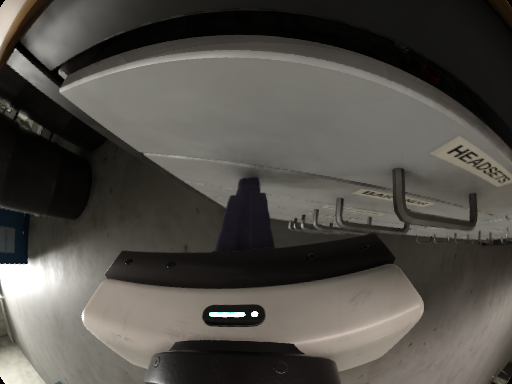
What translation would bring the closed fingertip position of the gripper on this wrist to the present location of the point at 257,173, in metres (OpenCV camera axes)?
(0.008, -0.014, -0.019)

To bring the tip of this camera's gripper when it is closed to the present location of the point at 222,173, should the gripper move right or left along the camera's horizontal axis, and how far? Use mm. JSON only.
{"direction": "left", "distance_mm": 31}

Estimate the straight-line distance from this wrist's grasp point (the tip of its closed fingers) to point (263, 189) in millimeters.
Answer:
52

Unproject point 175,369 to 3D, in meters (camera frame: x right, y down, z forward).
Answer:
(-0.018, 0.041, 0.027)

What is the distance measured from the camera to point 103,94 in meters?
0.07

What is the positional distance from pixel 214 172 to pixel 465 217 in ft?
1.43

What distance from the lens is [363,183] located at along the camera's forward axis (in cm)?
16.4

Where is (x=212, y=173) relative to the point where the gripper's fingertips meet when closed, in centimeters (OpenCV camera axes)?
(-4.4, -1.7, 0.9)

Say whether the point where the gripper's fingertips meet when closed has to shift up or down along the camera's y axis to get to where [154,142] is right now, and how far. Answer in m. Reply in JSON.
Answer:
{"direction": "up", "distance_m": 0.038}

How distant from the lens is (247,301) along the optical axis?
53mm

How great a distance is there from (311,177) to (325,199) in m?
0.10

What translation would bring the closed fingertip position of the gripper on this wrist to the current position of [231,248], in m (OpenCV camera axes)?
(-0.006, 0.034, -0.112)

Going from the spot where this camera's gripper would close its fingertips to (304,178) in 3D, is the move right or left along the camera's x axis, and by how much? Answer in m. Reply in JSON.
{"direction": "right", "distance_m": 0.053}

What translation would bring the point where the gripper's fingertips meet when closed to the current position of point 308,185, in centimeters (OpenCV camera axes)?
(6.3, -0.3, -0.9)

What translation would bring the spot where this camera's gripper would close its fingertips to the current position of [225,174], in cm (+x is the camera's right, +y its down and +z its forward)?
(-2.8, -1.5, 0.4)

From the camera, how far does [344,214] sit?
0.36m

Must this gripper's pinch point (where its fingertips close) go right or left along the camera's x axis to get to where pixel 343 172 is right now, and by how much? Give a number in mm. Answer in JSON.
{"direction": "right", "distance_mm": 78}

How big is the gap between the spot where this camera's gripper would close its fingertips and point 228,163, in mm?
44

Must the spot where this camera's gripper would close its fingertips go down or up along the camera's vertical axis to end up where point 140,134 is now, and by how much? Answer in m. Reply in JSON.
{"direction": "up", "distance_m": 0.042}

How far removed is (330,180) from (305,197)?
9.5cm
